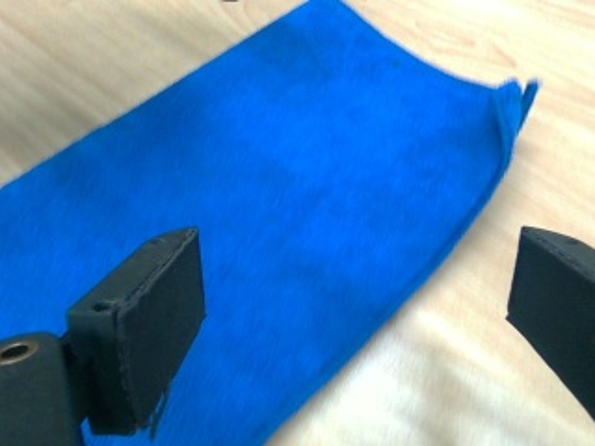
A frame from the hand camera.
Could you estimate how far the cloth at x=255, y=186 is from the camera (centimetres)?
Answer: 17.4
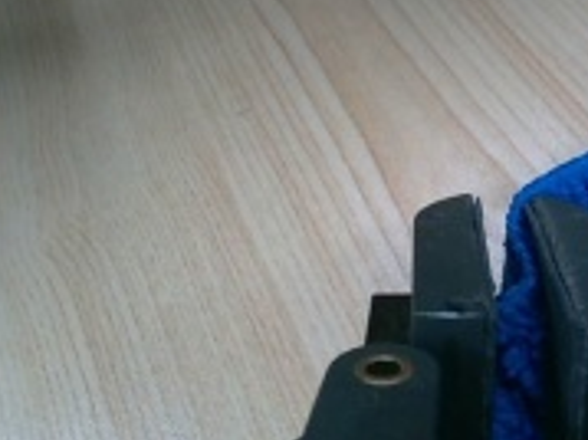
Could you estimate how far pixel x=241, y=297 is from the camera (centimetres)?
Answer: 14.0
